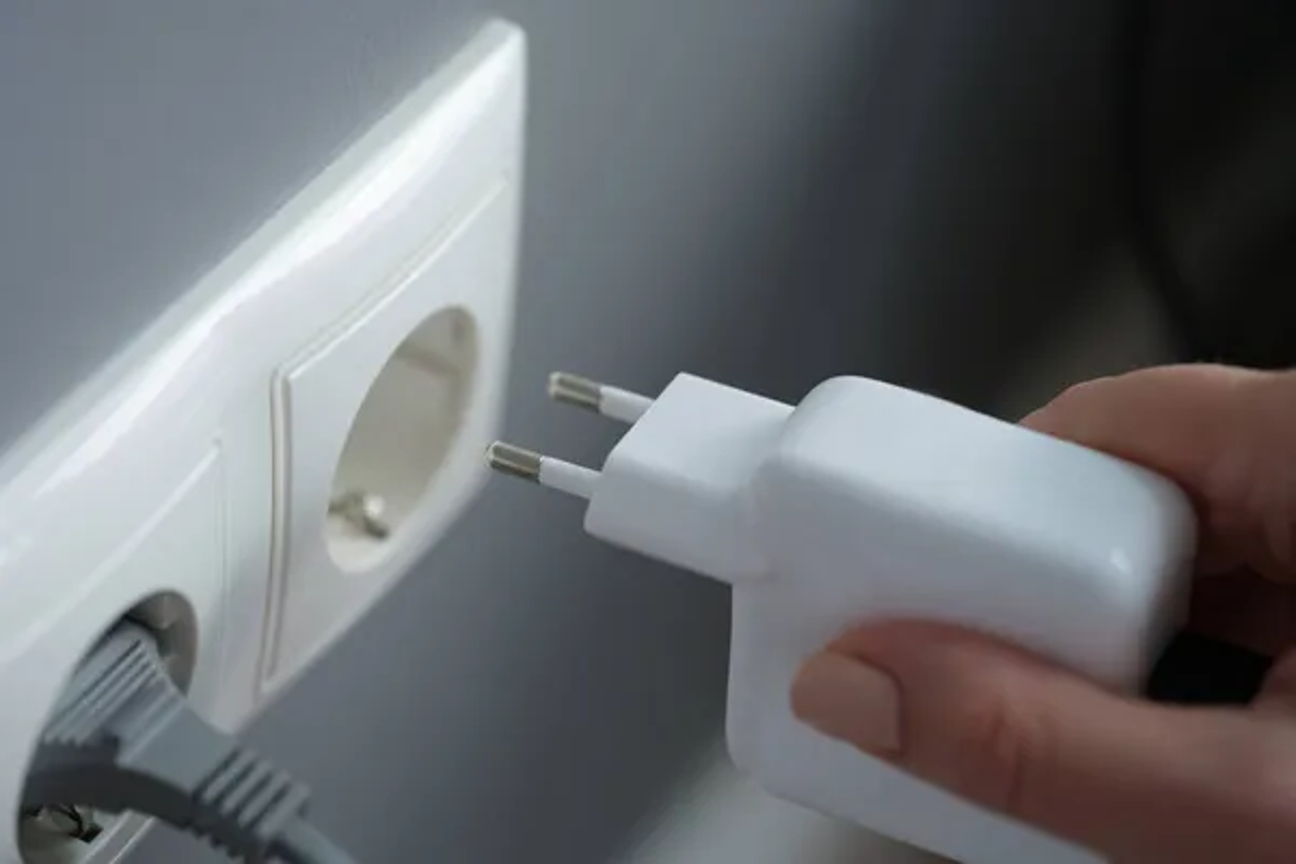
[INFO] the plug pin seen at (543, 469) grasp width: 0.004m
[INFO] the socket hole seen at (400, 439) span: 0.042m
[INFO] lens-to-plug pin seen at (543, 469) distance: 0.369m
